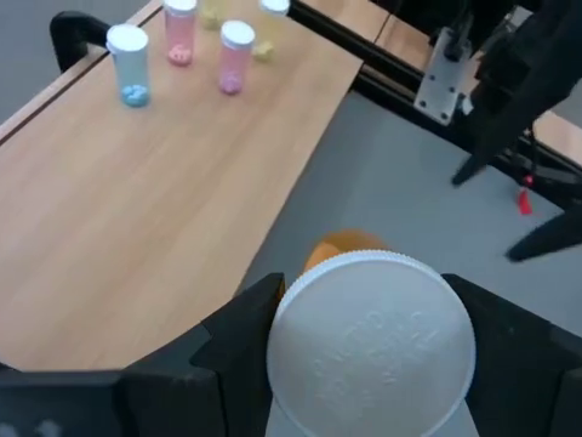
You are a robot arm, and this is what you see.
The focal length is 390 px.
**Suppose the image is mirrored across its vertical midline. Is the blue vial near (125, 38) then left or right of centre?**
right

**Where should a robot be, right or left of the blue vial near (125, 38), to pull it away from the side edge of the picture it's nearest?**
right

